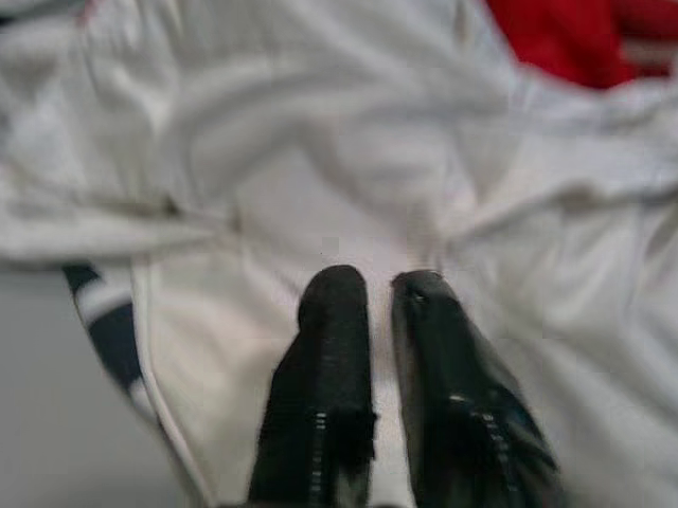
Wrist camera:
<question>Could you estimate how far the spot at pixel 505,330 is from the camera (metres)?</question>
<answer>Roughly 0.138 m.</answer>
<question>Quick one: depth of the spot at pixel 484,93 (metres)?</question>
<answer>Roughly 0.163 m.</answer>
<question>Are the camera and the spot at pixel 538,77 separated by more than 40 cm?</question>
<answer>No.</answer>
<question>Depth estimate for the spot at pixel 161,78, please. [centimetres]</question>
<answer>Roughly 19.5 cm.</answer>
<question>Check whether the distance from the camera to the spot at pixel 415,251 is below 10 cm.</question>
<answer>No.</answer>
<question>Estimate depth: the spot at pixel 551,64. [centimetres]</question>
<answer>Roughly 18.3 cm.</answer>
